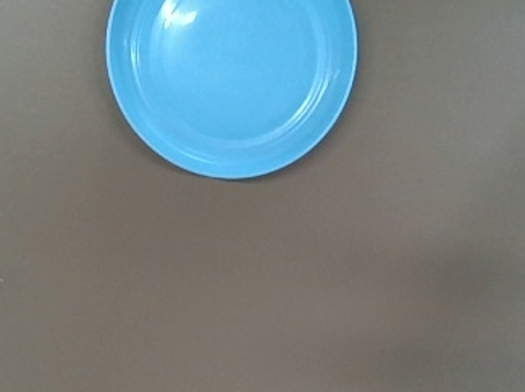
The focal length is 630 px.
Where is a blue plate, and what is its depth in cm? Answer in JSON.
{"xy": [235, 37], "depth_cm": 51.1}
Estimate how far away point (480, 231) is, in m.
0.551
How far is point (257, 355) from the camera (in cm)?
58.5
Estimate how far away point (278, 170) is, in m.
0.541
